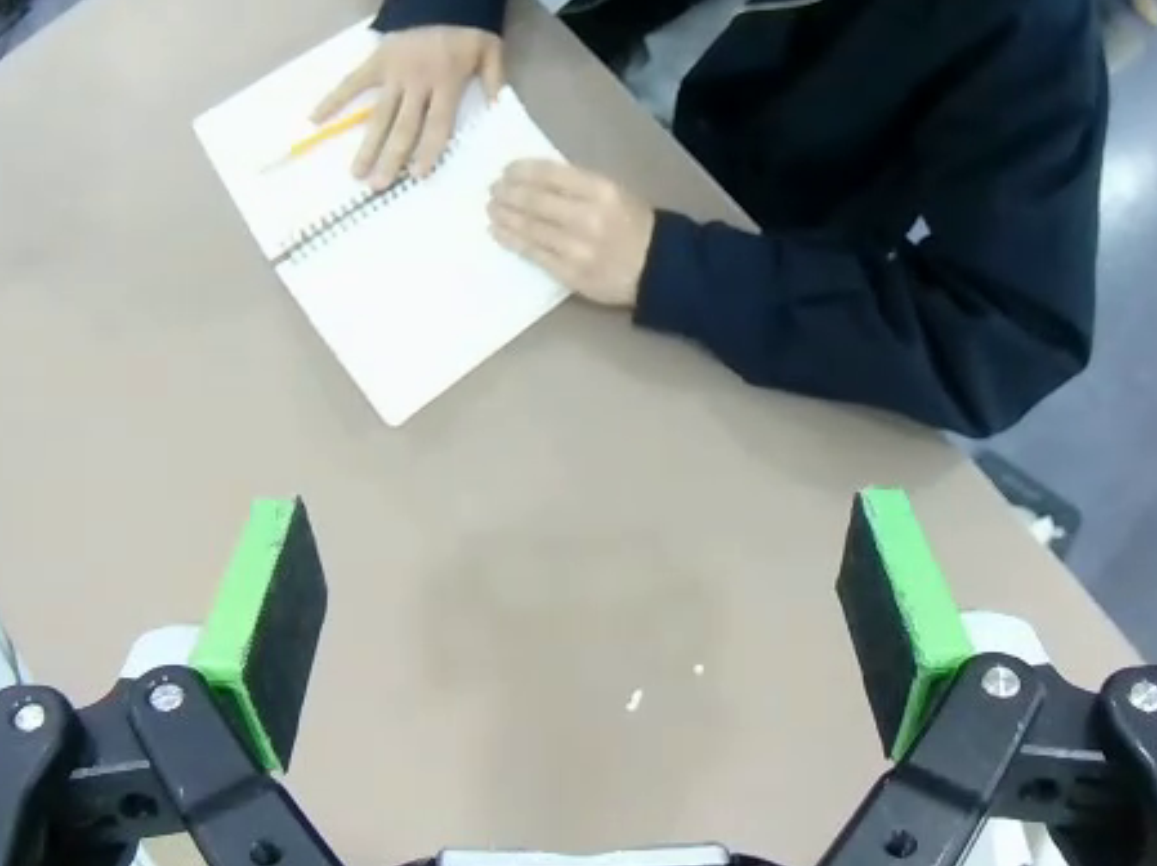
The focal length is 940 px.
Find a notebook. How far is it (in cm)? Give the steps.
Position in the image: (400, 279)
Edges: (284, 281), (524, 111)
Size in pixels = √((524 - 284)² + (281 - 111)²) = 294 px
Actual size ≈ 20.9 cm
Distance from the camera = focal length × actual size / size in pixels = 940 × 20.9 / 294 = 66.8 cm
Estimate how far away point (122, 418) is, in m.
0.559
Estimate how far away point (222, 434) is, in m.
0.564
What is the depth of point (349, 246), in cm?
61.8
